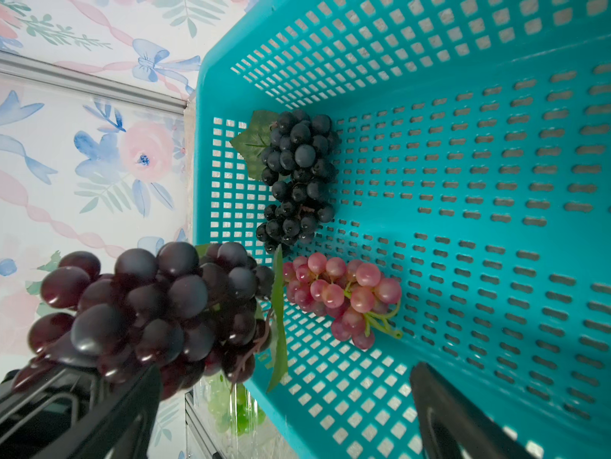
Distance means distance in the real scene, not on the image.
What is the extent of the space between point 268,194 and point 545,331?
0.877 feet

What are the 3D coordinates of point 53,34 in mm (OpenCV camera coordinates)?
(-432, -312, 420)

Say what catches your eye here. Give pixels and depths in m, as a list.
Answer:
- green leaf (256, 139): 0.284 m

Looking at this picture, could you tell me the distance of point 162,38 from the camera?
1.388 ft

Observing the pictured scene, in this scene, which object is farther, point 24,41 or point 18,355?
point 18,355

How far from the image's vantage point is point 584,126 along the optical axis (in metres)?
0.134

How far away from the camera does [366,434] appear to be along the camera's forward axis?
0.159 metres

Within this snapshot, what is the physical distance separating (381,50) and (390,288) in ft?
0.516

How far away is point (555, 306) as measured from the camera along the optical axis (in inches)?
5.66

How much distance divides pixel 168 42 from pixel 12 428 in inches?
20.49

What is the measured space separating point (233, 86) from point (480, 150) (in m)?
0.218

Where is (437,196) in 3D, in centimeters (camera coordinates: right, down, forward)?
(9.3, -2.2, 18.6)

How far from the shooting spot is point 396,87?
0.204 m

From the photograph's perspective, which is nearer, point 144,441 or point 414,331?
point 144,441

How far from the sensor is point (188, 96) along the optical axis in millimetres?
623

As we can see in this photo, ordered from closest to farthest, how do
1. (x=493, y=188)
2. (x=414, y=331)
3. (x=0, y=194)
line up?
1. (x=493, y=188)
2. (x=414, y=331)
3. (x=0, y=194)

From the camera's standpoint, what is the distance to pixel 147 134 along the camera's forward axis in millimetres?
639

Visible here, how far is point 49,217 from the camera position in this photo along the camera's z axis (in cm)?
53.9
